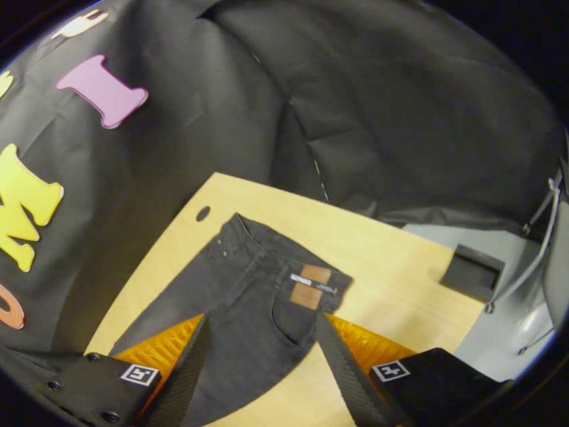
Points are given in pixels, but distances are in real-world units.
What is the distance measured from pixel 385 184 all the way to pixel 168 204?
74.2 cm

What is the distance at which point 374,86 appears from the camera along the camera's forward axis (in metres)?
0.483

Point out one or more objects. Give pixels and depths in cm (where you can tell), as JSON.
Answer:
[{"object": "dark box", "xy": [473, 271]}, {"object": "jeans", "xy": [260, 292], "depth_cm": 35.2}]

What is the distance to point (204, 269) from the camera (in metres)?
0.435

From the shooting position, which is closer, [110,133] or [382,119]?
[110,133]

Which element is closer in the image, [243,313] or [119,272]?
[243,313]

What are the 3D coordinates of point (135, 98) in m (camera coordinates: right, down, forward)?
(-0.372, -0.358, 0.388)

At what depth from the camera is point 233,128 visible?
60.1 centimetres

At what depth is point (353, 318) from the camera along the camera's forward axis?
255mm

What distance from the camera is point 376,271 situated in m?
0.280

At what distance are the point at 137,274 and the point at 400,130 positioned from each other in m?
0.960

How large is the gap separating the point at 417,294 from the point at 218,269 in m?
0.370

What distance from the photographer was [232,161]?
64.3 cm

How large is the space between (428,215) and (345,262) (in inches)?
26.59

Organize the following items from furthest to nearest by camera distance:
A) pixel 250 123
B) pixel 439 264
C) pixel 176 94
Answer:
1. pixel 250 123
2. pixel 176 94
3. pixel 439 264

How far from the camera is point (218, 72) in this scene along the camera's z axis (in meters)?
0.496

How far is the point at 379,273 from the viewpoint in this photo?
0.276 meters

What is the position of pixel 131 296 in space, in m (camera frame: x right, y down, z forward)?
(-0.459, 0.278, 0.489)
